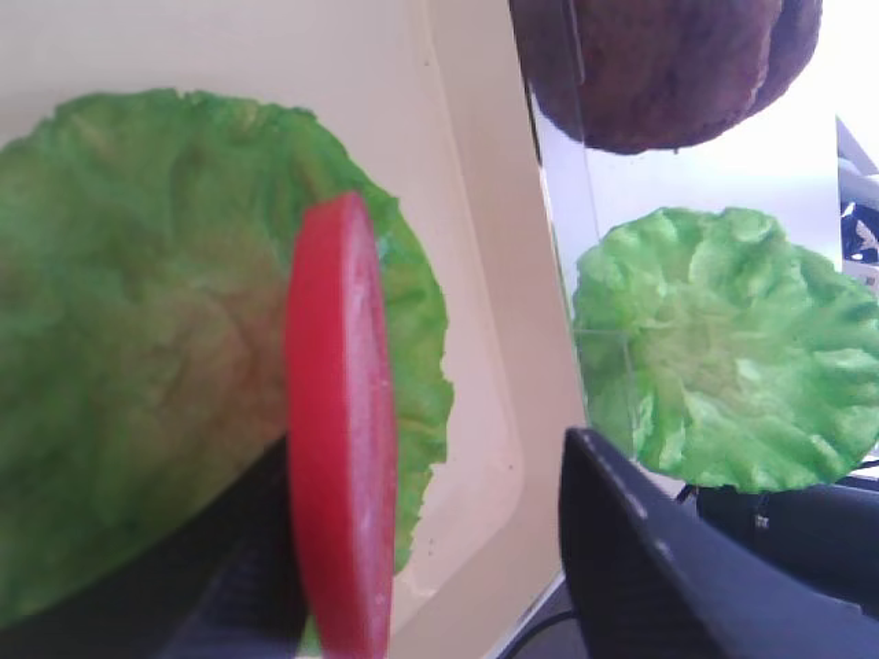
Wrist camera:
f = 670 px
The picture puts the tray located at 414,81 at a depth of 198 millimetres.
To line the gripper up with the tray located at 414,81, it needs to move 8 millimetres left.
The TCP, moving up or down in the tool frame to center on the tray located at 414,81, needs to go 58 millimetres up.
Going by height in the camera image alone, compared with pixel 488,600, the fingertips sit higher.
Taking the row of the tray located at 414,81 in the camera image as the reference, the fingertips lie below it.
